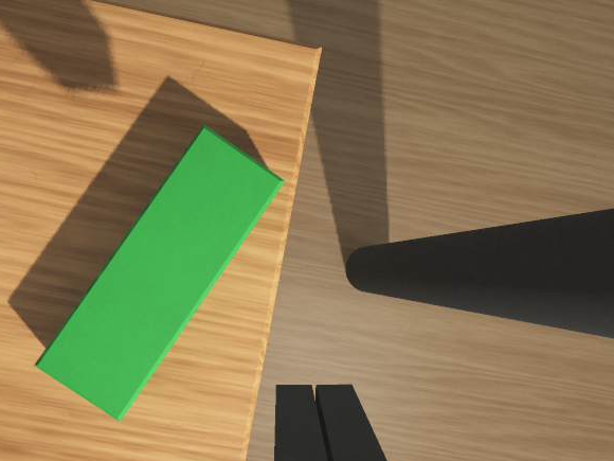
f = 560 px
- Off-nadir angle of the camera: 9°
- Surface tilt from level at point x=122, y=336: 0°
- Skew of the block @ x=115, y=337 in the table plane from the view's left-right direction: 56°
